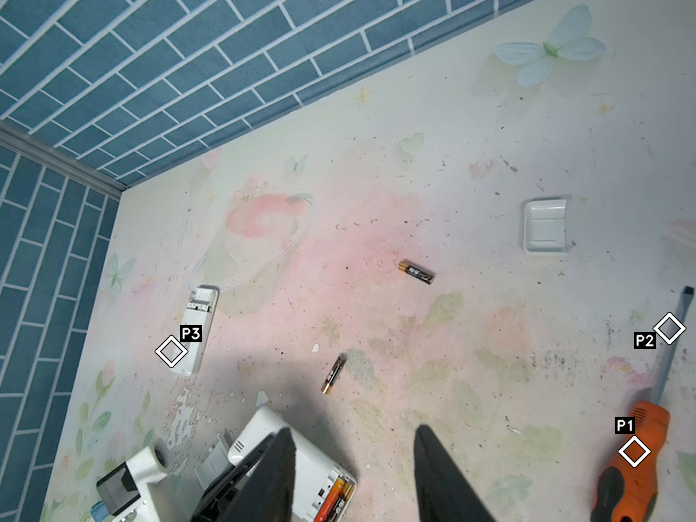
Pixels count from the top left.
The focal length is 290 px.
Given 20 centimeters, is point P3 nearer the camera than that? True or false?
False.
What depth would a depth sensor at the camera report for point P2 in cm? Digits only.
24.3
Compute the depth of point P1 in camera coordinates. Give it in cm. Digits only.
21.5
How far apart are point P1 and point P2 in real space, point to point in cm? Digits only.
10.3
